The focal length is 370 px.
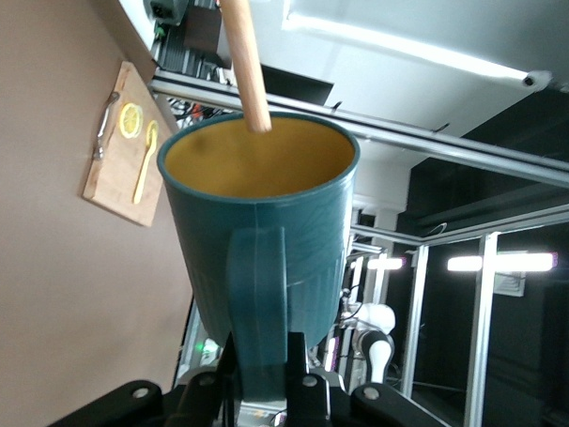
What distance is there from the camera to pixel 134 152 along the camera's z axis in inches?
27.25

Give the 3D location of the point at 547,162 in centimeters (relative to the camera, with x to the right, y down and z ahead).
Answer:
(61.5, -11.8, 83.4)

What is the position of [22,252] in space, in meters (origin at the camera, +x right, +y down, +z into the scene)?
(-0.320, 0.048, 0.444)

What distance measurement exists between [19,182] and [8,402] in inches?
11.68

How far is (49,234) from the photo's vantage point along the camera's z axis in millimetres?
495

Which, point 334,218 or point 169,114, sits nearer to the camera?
point 334,218

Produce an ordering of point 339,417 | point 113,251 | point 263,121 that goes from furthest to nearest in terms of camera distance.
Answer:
1. point 113,251
2. point 263,121
3. point 339,417

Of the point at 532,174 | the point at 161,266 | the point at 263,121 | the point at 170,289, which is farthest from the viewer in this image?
the point at 170,289

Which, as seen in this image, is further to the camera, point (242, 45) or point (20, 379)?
point (20, 379)

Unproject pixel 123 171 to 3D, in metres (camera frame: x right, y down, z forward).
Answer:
(-0.291, -0.076, 0.659)

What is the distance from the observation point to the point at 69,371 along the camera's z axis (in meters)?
0.640

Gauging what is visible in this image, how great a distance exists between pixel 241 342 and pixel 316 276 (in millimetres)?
37

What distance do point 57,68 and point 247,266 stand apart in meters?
0.469

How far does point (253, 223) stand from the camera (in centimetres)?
11.5

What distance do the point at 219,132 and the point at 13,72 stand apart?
1.108 ft

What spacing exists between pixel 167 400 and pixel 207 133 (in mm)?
111

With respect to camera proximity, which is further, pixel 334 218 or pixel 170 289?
pixel 170 289

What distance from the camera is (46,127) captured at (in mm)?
443

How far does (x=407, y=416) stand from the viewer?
98mm

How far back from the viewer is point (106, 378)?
837mm

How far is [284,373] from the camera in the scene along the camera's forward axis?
12.5 cm

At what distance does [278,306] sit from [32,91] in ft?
1.455

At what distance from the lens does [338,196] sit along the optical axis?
0.407ft
